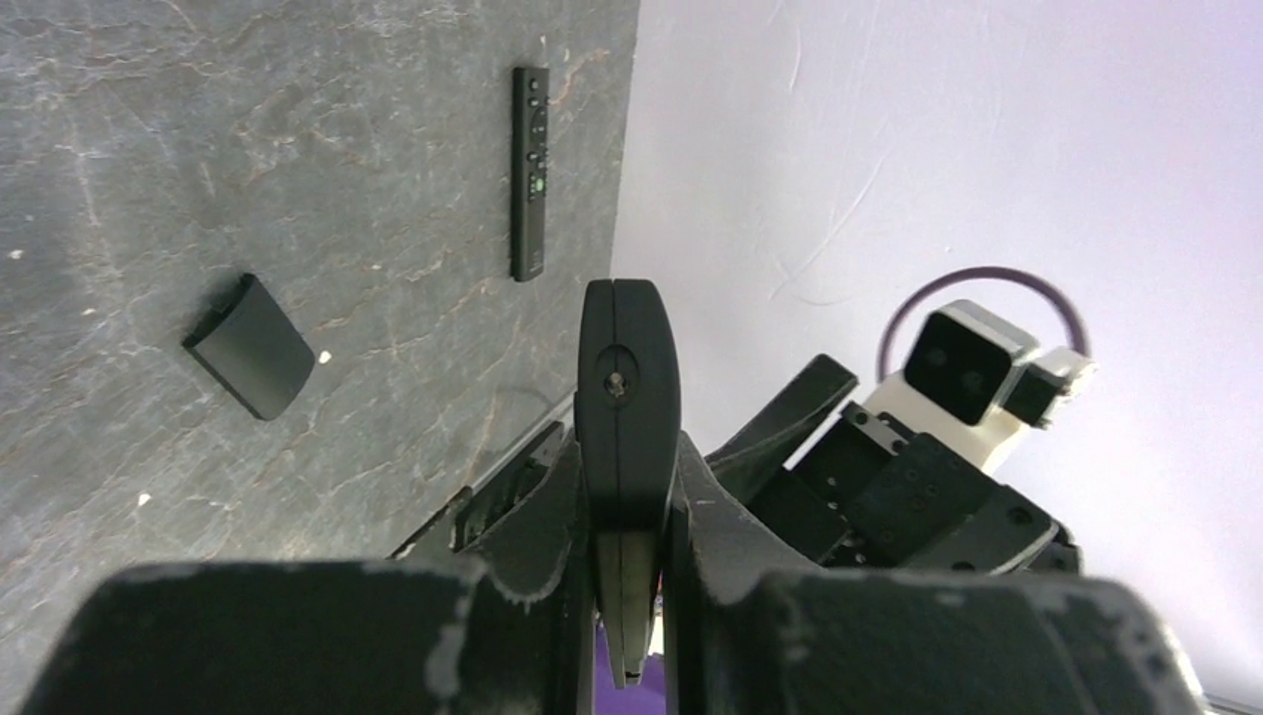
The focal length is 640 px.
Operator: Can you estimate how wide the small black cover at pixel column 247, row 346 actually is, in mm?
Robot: It's about 37 millimetres across.
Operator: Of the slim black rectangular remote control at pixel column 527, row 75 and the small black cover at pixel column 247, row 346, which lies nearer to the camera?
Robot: That would be the small black cover.
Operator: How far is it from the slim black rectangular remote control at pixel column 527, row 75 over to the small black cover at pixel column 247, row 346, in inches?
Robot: Around 10.6 inches, point to point.
